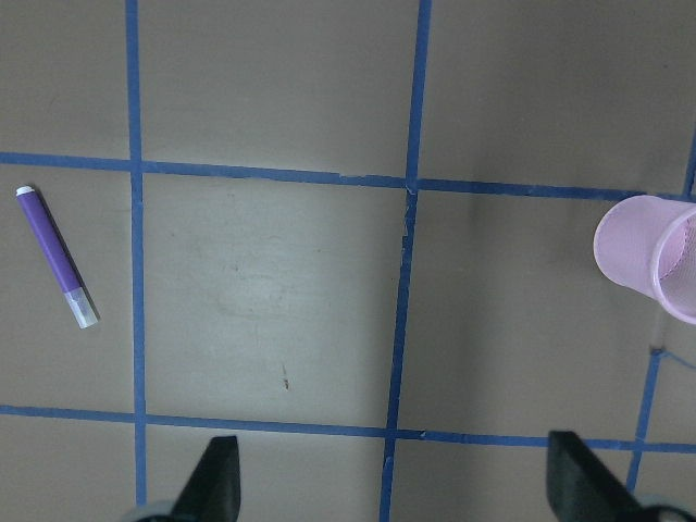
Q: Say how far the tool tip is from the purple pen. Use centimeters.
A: Around 39.8 centimetres, I'd say.
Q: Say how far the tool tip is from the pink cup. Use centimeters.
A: Around 28.5 centimetres, I'd say.
